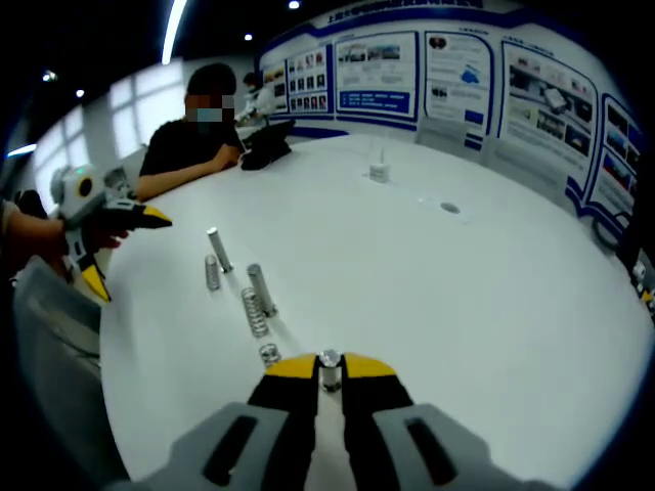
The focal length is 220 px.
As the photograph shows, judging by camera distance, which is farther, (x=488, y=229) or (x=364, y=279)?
(x=488, y=229)

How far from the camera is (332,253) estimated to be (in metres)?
0.261

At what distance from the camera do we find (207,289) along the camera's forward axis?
0.707 ft

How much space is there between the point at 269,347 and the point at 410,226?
0.252 metres

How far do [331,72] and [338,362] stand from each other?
3.165 meters

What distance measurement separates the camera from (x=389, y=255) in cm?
25.6

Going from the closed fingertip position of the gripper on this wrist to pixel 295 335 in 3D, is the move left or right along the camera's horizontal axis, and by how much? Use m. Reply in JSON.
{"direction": "left", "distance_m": 0.035}

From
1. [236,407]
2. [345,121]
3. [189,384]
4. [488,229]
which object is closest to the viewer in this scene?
[236,407]

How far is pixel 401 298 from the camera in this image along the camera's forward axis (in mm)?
204

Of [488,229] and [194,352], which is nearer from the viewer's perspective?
[194,352]

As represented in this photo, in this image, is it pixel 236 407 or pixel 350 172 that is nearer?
pixel 236 407

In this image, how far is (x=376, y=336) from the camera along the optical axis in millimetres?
173

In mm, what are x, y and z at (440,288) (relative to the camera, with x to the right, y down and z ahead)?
(119, 40, 211)

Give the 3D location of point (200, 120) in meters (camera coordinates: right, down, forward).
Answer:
(-0.484, -0.488, 0.574)

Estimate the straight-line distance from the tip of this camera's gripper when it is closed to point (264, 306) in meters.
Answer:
0.087

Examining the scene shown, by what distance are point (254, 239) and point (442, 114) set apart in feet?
6.899

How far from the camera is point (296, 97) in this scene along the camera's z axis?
2.848 metres

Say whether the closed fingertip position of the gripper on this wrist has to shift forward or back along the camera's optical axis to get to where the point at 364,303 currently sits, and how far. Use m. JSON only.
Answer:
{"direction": "forward", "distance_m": 0.076}

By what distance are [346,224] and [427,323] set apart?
18.3cm

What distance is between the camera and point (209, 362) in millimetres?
149

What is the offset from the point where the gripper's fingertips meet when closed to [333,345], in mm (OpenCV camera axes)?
(-2, 16, 43)

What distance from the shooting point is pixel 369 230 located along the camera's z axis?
297mm

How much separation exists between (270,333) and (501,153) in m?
0.991

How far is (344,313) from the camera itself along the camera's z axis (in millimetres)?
194

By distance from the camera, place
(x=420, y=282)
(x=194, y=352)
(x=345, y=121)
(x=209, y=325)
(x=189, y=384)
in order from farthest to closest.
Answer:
(x=345, y=121) → (x=420, y=282) → (x=209, y=325) → (x=194, y=352) → (x=189, y=384)

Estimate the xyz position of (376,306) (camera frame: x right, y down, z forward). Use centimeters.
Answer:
(4.3, 5.2, 19.8)

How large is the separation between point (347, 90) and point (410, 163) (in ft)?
7.622
